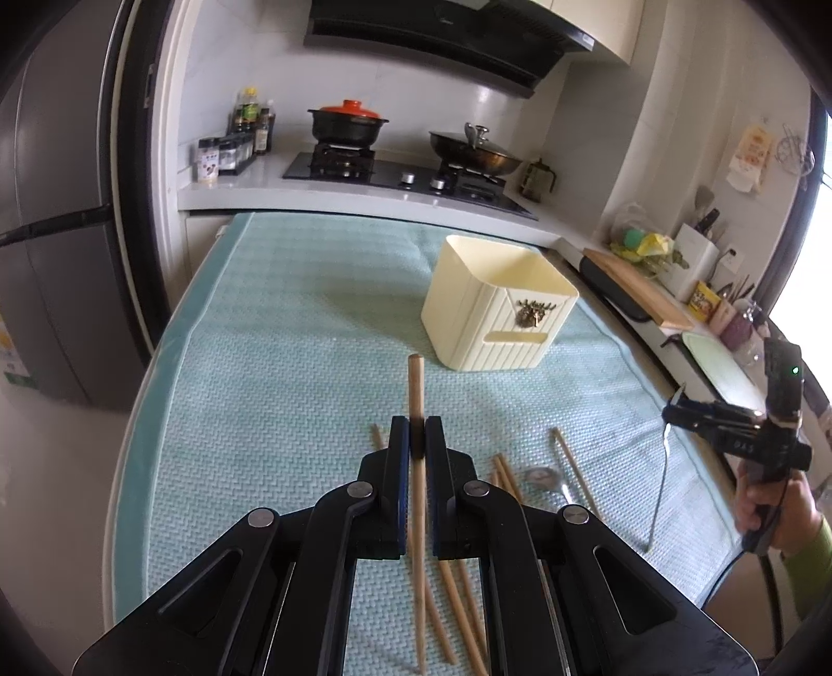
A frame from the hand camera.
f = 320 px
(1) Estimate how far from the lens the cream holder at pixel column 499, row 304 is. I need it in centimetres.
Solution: ~32.9 cm
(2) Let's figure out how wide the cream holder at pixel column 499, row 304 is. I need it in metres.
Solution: ~0.179 m
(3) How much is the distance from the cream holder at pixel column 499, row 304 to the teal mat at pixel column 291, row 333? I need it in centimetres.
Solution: ~24.3 cm
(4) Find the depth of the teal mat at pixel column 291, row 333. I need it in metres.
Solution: ~0.369 m
